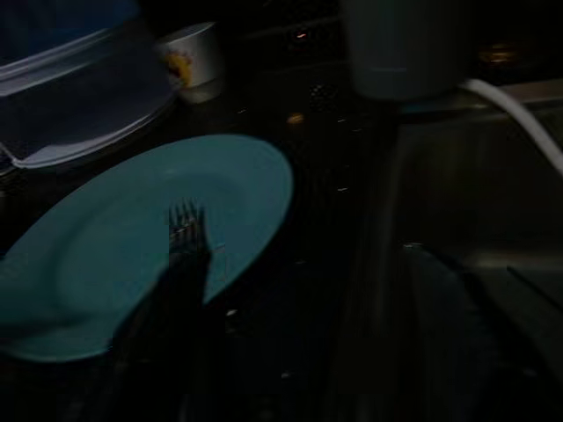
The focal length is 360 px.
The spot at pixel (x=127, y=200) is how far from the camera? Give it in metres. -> Estimated at 0.308 metres.
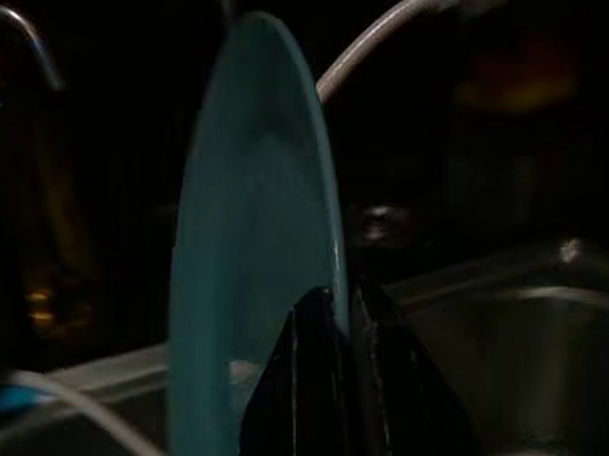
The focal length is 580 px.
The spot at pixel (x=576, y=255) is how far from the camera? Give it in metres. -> Estimated at 0.486 metres.
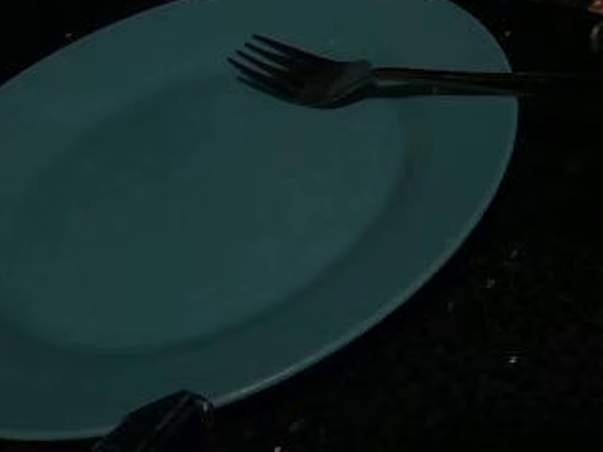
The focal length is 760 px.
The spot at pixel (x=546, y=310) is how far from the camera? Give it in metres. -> Estimated at 0.166 metres.
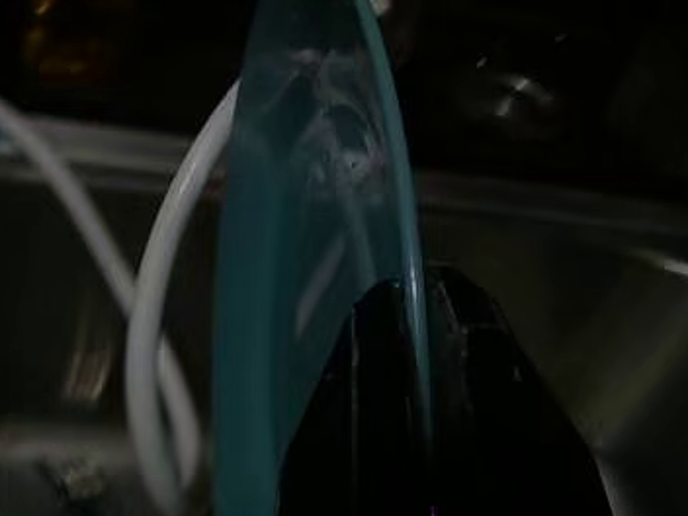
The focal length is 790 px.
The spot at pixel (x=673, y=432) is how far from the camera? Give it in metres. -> Estimated at 0.477 metres.
